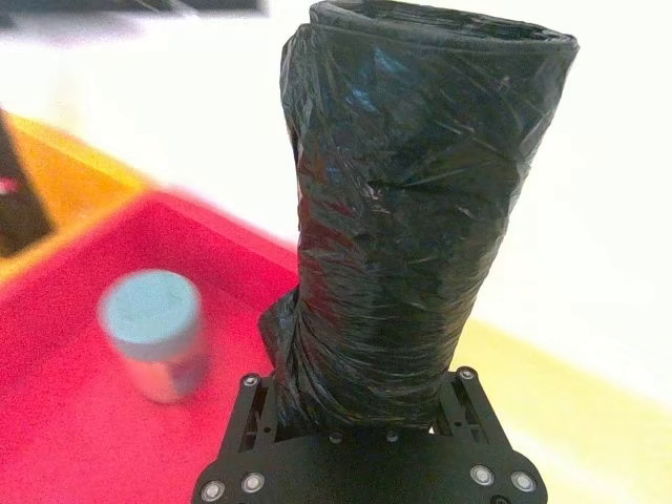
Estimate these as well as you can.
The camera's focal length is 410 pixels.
- camera range to the spot at pixel <77, 70>: 11.4 inches.
- the spot at pixel <276, 119> depth (from camera): 9.4 inches.
- measured depth of the spot at pixel <200, 20>: 8.7 inches.
- distance camera to the spot at pixel <133, 213>: 11.5 inches.
- range to the spot at pixel <364, 236>: 3.1 inches.
- the spot at pixel <320, 29> ↔ the spot at pixel <487, 180> distance: 1.5 inches.
- the spot at pixel <487, 180> camera depth: 2.8 inches.
- depth at the spot at pixel <320, 29>: 2.5 inches.
